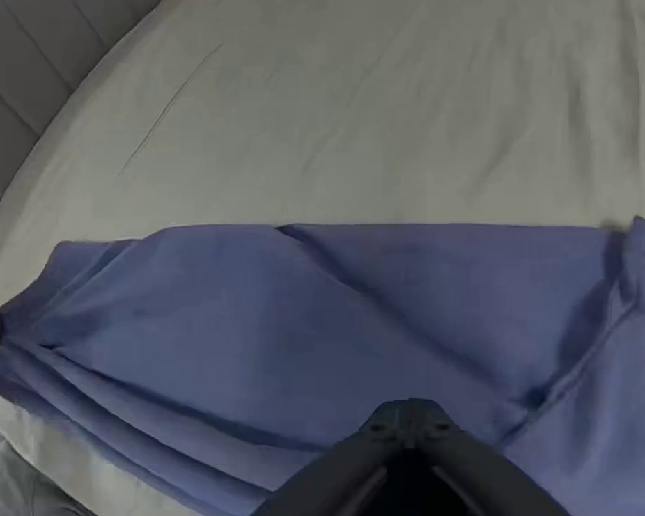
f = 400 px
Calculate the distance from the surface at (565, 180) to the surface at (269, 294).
roughly 18.2 centimeters
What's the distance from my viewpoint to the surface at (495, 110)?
Roughly 24.0 centimeters.
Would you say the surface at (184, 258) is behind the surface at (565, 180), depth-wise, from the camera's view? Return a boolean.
true
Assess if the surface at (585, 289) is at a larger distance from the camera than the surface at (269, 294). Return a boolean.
false
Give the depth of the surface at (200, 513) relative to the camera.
19.0 centimeters or so.
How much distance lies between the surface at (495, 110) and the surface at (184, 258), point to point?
Straight line: 23.6 centimeters.
